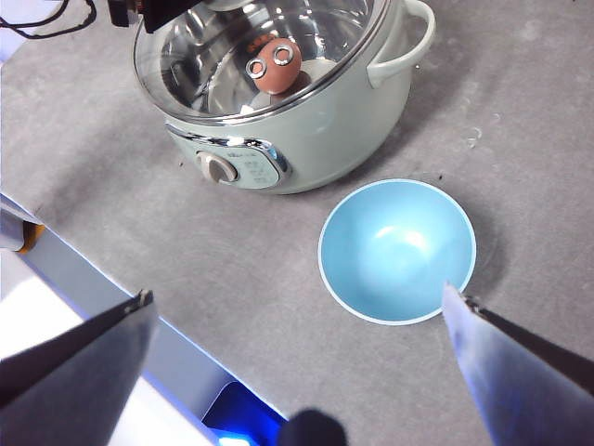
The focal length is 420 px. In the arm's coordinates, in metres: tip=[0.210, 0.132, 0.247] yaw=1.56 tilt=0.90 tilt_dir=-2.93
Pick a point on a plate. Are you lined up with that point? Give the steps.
Plate: at (397, 251)
Going straight down, the gripper lands at: (382, 393)
Error right in the image ≈ 0.025 m
Error up in the image ≈ 0.115 m
Image right, in the arm's axes = (cos(yaw), sin(yaw)) = (cos(1.56), sin(1.56)) = (0.011, 1.000)
Image up, in the arm's axes = (-sin(yaw), cos(yaw)) = (-1.000, 0.011)
Move = error right * image right + error up * image up = 0.025 * (0.011, 1.000) + 0.115 * (-1.000, 0.011) = (-0.115, 0.026) m
Goal = tip + move = (0.210, 0.132) + (-0.115, 0.026) = (0.095, 0.158) m
Length of the move = sqrt((-0.115)^2 + 0.026^2) = 0.118 m
Lined up (within 0.02 m)? 0.118 >= 0.02, so no
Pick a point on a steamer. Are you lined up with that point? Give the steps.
Steamer: at (306, 130)
Going straight down, the gripper lands at: (382, 393)
Error right in the image ≈ -0.032 m
Error up in the image ≈ 0.182 m
Image right, in the arm's axes = (cos(yaw), sin(yaw)) = (cos(1.56), sin(1.56)) = (0.011, 1.000)
Image up, in the arm's axes = (-sin(yaw), cos(yaw)) = (-1.000, 0.011)
Move = error right * image right + error up * image up = -0.032 * (0.011, 1.000) + 0.182 * (-1.000, 0.011) = (-0.182, -0.030) m
Goal = tip + move = (0.210, 0.132) + (-0.182, -0.030) = (0.028, 0.102) m
Length of the move = sqrt((-0.182)^2 + (-0.030)^2) = 0.184 m
Lined up (within 0.02 m)? 0.184 >= 0.02, so no
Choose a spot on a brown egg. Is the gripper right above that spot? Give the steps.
Brown egg: at (278, 67)
Going straight down, the gripper lands at: (382, 393)
Error right in the image ≈ -0.064 m
Error up in the image ≈ 0.279 m
Image right, in the arm's axes = (cos(yaw), sin(yaw)) = (cos(1.56), sin(1.56)) = (0.011, 1.000)
Image up, in the arm's axes = (-sin(yaw), cos(yaw)) = (-1.000, 0.011)
Move = error right * image right + error up * image up = -0.064 * (0.011, 1.000) + 0.279 * (-1.000, 0.011) = (-0.280, -0.061) m
Goal = tip + move = (0.210, 0.132) + (-0.280, -0.061) = (-0.070, 0.071) m
Length of the move = sqrt((-0.280)^2 + (-0.061)^2) = 0.287 m
Lined up (within 0.02 m)? 0.287 >= 0.02, so no
